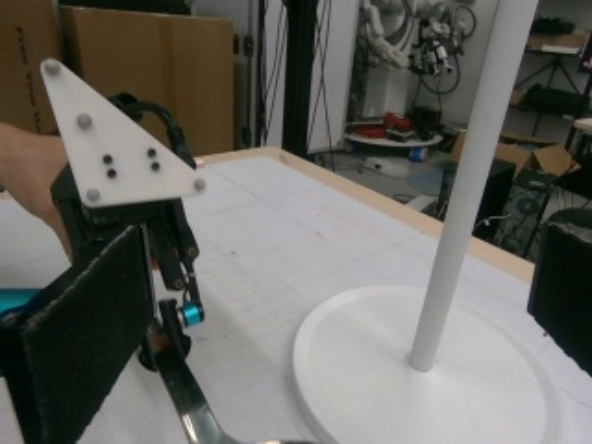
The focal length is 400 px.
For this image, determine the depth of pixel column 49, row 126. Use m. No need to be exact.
1.5 meters.
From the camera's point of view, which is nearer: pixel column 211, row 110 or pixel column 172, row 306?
Pixel column 172, row 306.
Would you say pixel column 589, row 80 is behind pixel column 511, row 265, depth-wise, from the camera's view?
Yes.
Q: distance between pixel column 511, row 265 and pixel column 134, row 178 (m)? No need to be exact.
0.5 meters.
